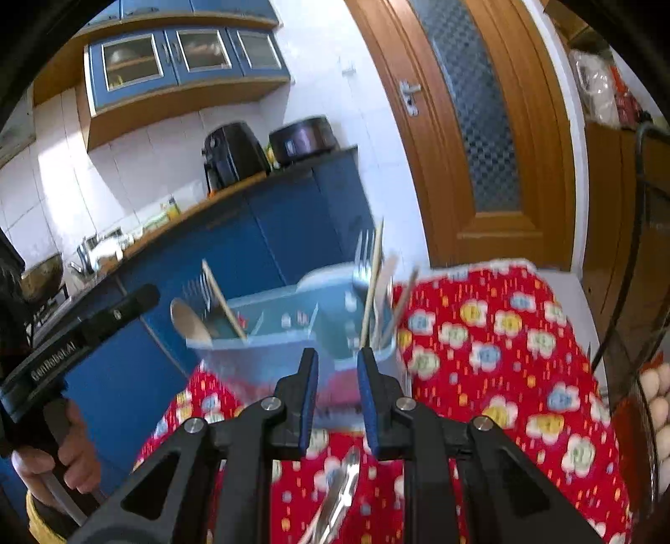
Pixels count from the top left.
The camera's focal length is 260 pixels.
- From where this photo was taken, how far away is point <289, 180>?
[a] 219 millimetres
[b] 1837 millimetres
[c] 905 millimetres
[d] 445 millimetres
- c
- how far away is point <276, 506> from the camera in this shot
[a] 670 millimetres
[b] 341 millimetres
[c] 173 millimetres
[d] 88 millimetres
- c
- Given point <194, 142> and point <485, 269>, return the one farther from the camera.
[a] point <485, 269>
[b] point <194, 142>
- b
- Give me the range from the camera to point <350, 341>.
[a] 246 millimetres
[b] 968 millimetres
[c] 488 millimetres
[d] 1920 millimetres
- a
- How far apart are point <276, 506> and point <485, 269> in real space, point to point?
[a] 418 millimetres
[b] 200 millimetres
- a
